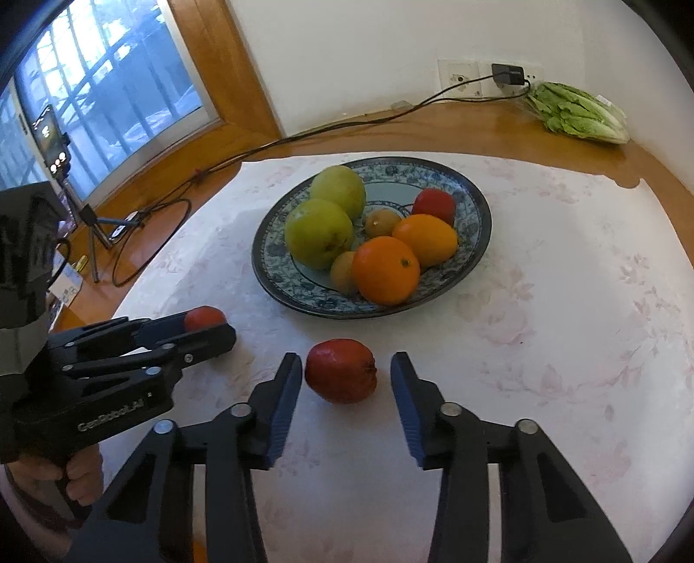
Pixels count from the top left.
> Determine whether the surface at (171, 469) is located at a distance greater than 0.032 m from the camera. Answer yes or no.
Yes
> Determine whether the surface at (555, 326) is located at a distance greater than 0.05 m from the camera. Answer yes or no.
Yes
> Determine whether the patterned plate at (477, 225) is located at a distance greater than 0.32 m from the camera. Answer yes or no.
No
